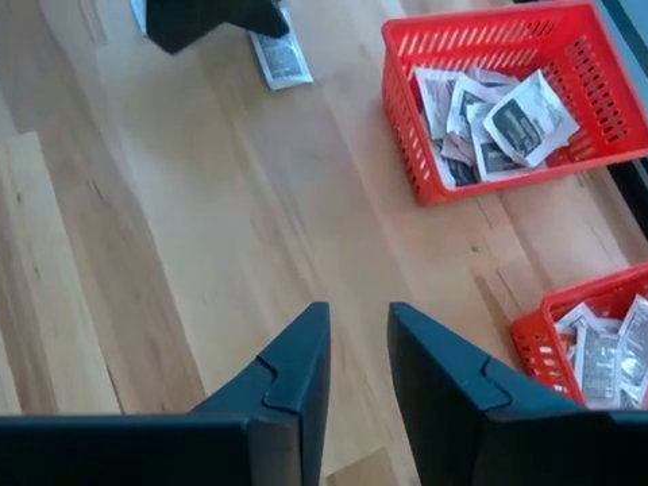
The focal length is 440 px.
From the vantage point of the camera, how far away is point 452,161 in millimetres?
292

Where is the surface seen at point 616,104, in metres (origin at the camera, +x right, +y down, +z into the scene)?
(0.191, -0.090, 0.285)

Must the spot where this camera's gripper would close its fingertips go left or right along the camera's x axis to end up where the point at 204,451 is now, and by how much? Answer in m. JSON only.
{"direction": "left", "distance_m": 0.020}

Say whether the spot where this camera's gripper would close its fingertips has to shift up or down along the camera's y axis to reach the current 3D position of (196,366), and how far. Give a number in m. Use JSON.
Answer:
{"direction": "down", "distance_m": 0.050}

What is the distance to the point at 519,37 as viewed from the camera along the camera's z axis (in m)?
0.299

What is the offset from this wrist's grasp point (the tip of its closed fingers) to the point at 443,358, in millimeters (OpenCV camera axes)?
(10, 1, -35)

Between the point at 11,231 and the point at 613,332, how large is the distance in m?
0.373

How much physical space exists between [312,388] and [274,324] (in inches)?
7.51

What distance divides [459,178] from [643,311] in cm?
14.9

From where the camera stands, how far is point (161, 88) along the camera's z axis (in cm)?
28.1

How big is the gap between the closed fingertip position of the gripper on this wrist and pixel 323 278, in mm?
160

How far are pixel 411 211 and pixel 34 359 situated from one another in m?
0.235

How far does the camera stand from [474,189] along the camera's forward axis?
0.787 ft

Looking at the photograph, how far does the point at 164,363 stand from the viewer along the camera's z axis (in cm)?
24.1

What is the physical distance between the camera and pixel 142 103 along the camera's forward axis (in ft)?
0.907

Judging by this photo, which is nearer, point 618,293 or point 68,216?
point 68,216

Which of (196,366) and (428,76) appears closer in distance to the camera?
(196,366)

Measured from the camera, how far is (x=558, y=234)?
305 millimetres

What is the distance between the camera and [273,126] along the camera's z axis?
0.288 m

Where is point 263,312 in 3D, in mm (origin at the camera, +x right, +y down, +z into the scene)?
(-35, 41, 257)

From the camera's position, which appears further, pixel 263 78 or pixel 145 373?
pixel 263 78

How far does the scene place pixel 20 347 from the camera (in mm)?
230

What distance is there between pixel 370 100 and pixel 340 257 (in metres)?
0.115

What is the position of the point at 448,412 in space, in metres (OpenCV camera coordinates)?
(0.019, 0.026, 0.068)

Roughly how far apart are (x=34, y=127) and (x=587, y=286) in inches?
13.25
